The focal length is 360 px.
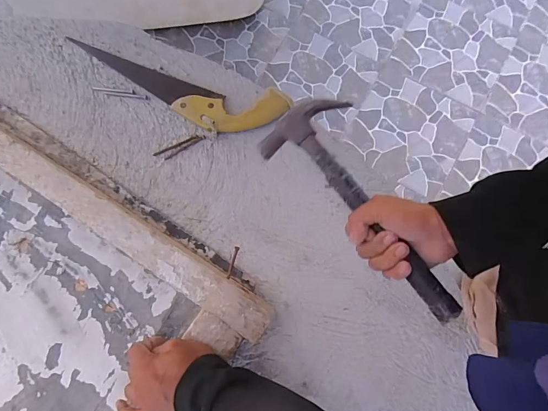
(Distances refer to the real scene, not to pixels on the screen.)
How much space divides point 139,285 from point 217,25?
49.18 inches

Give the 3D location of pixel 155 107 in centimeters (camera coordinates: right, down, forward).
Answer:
(-19.6, -16.2, 58.8)

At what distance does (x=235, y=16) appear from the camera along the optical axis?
1.405 m

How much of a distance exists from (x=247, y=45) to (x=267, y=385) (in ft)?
4.406

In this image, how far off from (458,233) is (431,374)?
0.244 m

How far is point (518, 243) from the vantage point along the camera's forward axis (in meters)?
0.358

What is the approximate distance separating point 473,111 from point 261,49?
2.793 feet

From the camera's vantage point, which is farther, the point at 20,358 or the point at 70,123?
the point at 70,123

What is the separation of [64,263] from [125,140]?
0.683 ft

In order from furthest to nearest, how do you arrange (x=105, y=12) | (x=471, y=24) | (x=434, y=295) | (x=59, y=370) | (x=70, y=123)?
1. (x=471, y=24)
2. (x=105, y=12)
3. (x=70, y=123)
4. (x=59, y=370)
5. (x=434, y=295)

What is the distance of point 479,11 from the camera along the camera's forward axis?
1.436 meters

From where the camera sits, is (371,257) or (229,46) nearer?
(371,257)

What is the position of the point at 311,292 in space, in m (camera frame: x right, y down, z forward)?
(0.055, 0.127, 0.525)

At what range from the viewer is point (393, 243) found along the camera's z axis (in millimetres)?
393

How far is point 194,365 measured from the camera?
1.369 ft

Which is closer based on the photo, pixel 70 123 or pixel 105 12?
pixel 70 123

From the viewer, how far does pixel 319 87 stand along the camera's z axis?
1382 mm

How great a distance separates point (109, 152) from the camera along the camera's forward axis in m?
0.572

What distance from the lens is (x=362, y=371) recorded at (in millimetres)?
504

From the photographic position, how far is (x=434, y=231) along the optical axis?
0.384 meters

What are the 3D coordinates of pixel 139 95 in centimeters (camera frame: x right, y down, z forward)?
(-22.5, -18.3, 59.2)

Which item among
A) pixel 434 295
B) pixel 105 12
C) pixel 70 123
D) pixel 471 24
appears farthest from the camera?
pixel 471 24

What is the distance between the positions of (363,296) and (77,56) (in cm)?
61.3
